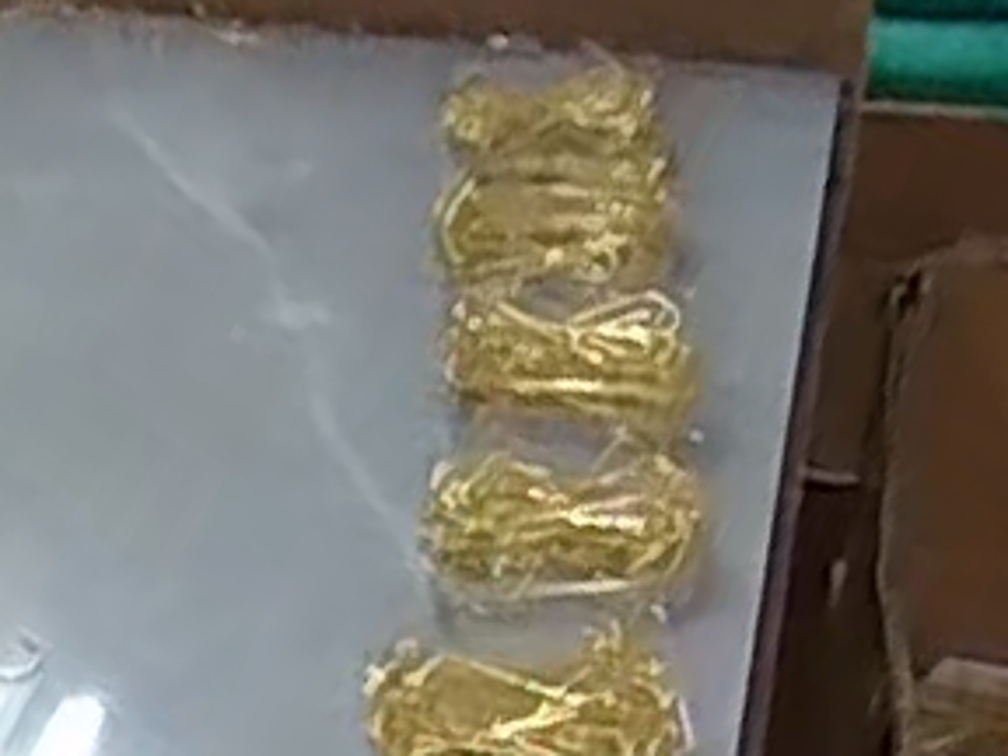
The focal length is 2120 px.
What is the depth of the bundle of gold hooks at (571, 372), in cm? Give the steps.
Edge pixels: (445, 327), (697, 370)
Physical size ≈ 7.3 cm
Size in the image = √((697 − 445)² + (370 − 327)²) = 256 px
Depth = focal length × physical size ÷ size in the image = 2120 × 7.3 ÷ 256 = 60.5 cm
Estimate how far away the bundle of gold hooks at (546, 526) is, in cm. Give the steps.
Edge pixels: (421, 519), (706, 519)
Physical size ≈ 7.5 cm
Size in the image = 706 − 421 = 285 px
Depth = focal length × physical size ÷ size in the image = 2120 × 7.5 ÷ 285 = 55.8 cm
